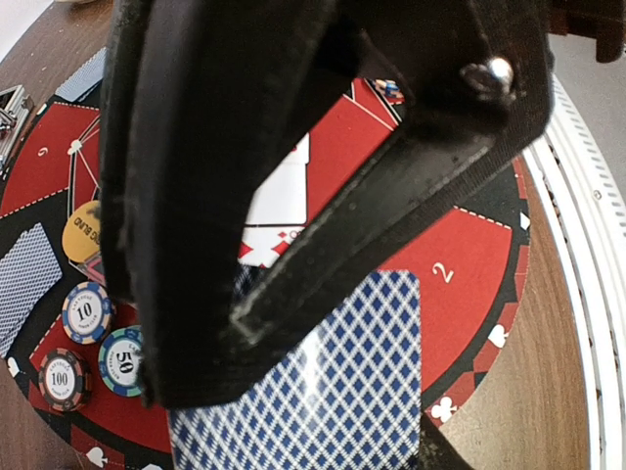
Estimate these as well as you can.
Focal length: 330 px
> Along the viewing direction, how far away is the orange disc near [80, 230]?
(A) 0.19 metres
(B) 0.12 metres
A
> Along the viewing direction, how far away is pixel [312, 143]?
(A) 0.44 metres
(B) 0.23 metres
B
> Along the viewing direction, how far away is pixel [64, 148]?
(A) 0.12 metres
(B) 0.23 metres
B
> Along the viewing direction, how far away is pixel [346, 161]?
(A) 0.14 metres
(B) 0.08 metres
(C) 0.23 metres
(D) 0.38 metres
C
> Along the viewing direction, how far away is pixel [464, 221]?
(A) 0.78 metres
(B) 0.22 metres
(C) 0.41 metres
B
> Along the viewing direction, how far away is pixel [159, 438]?
(A) 0.15 metres
(B) 0.27 metres
(C) 0.08 metres
(D) 0.05 metres
A
> What's the range from the camera to pixel [353, 406]?
(A) 0.03 metres
(B) 0.06 metres
B
